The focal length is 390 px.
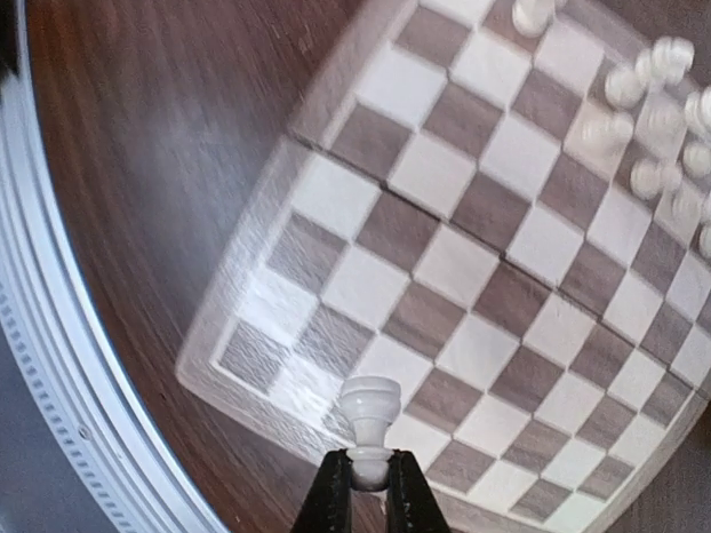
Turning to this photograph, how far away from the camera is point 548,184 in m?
0.157

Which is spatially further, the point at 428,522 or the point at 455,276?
the point at 455,276

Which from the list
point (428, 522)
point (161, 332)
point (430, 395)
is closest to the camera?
point (428, 522)

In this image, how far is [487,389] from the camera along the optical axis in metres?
0.174

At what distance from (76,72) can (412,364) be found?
0.958 ft

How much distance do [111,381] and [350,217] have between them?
20.7 centimetres

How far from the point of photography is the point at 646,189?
0.143 metres

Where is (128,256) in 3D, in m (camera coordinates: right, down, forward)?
(-0.142, -0.006, 0.214)

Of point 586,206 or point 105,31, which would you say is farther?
point 105,31

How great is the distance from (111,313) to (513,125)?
0.851 ft

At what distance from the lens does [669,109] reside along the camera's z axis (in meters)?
0.143

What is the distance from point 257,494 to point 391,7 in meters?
0.298

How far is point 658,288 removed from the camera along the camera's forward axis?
15.6 centimetres

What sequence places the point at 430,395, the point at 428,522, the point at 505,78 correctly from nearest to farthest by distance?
the point at 428,522, the point at 505,78, the point at 430,395

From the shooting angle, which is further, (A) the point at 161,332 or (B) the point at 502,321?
(A) the point at 161,332

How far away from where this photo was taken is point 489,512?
7.26 inches

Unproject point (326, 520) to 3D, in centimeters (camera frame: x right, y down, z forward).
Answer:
(-0.6, 4.8, 6.2)

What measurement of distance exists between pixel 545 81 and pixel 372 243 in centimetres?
11.2

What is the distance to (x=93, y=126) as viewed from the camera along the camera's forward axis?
8.11 inches

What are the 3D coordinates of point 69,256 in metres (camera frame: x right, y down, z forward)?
(-0.200, -0.006, 0.220)

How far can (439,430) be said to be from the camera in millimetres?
180

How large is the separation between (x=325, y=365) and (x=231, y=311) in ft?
0.173

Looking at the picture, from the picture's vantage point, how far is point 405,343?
0.574ft
